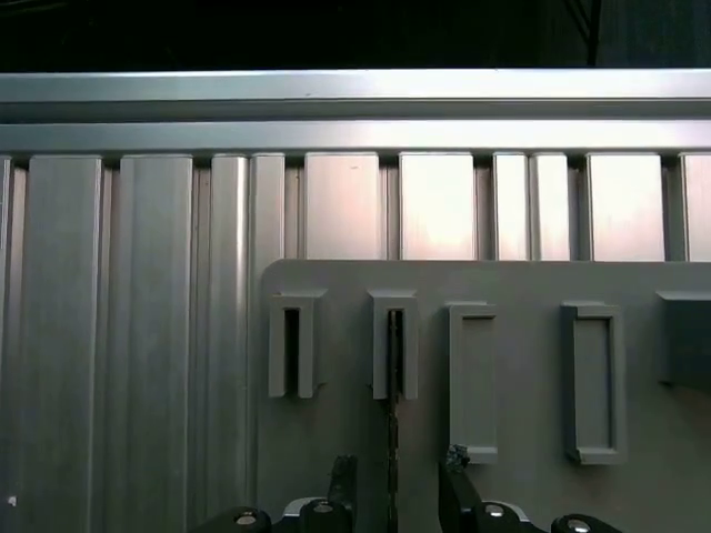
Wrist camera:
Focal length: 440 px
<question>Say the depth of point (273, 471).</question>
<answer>That's 17.4 cm.</answer>
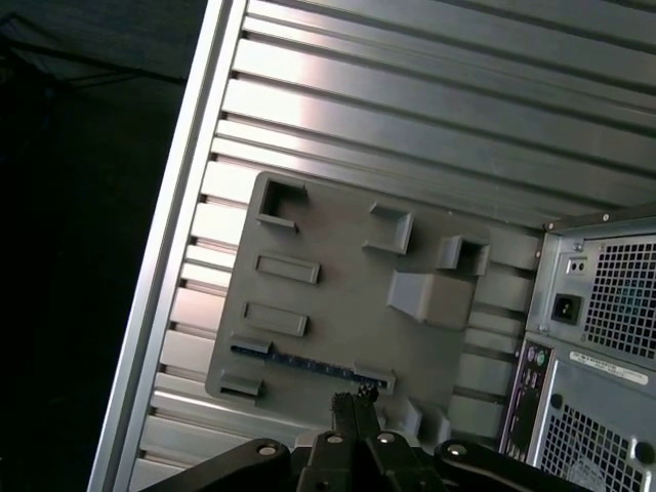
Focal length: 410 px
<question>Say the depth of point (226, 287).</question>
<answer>That's 37.0 cm.</answer>
